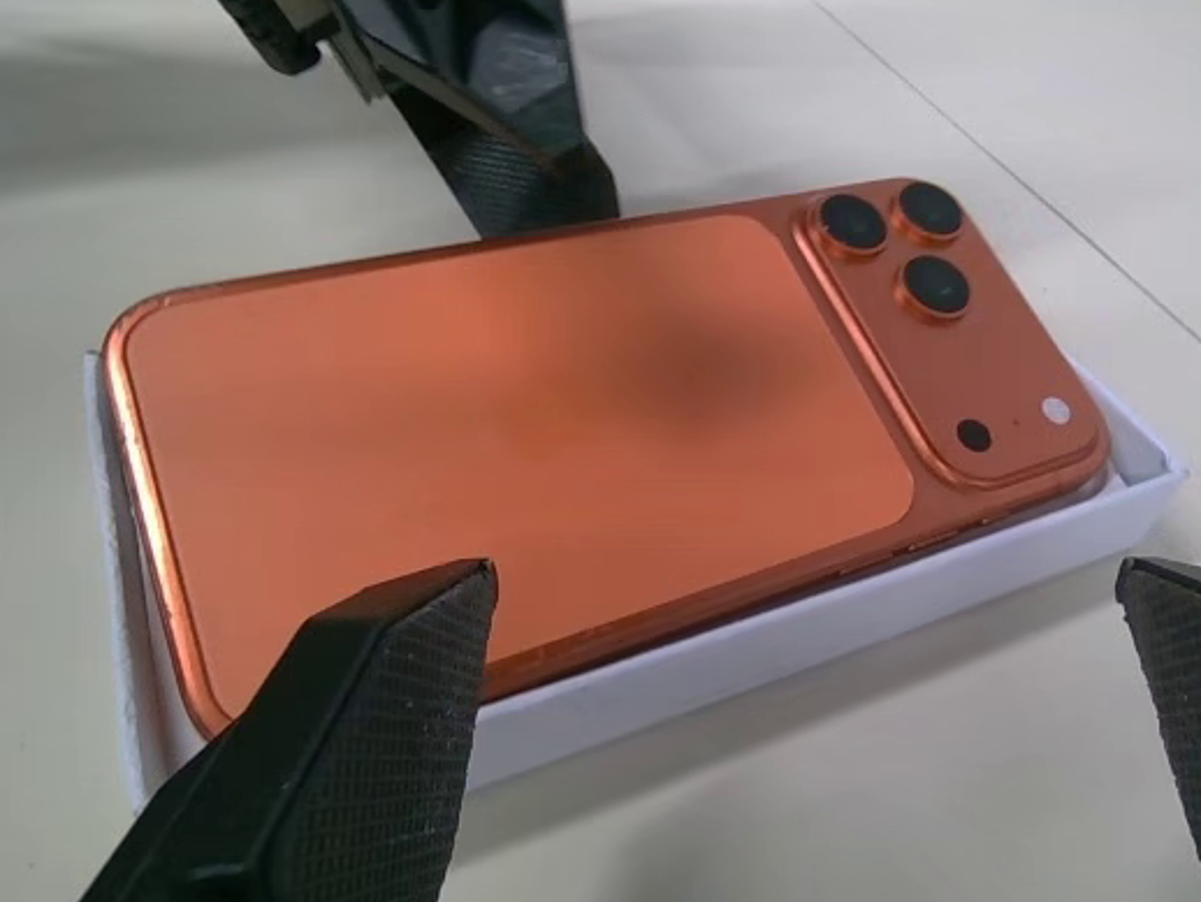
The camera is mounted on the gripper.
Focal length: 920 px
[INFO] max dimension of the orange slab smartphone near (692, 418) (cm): 16.5
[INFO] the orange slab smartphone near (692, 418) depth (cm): 15.7
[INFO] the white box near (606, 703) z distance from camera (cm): 14.0
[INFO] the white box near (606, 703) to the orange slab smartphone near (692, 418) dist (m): 0.050
